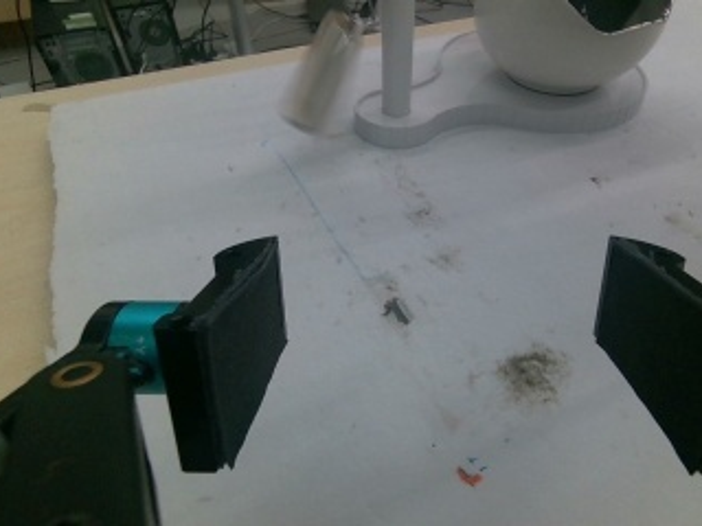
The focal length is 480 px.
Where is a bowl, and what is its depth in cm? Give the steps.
Position in the image: (562, 44)
Edge pixels: (483, 47), (650, 47)
Size in pixels = 650 - 483 = 167 px
Physical size ≈ 11.2 cm
Distance from the camera = focal length × physical size / size in pixels = 480 × 11.2 / 167 = 32.2 cm
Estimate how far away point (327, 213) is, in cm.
27.4
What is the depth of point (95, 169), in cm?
29.7
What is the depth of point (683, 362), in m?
0.080
